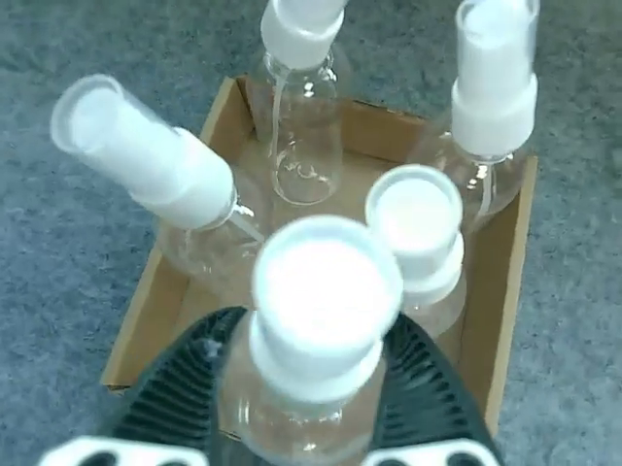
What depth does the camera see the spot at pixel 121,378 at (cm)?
17.3cm.
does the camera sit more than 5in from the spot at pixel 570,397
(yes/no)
Yes.
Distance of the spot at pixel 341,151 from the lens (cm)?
22.5cm.
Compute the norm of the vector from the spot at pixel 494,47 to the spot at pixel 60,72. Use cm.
25.4cm.
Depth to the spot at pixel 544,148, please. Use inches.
10.0in.
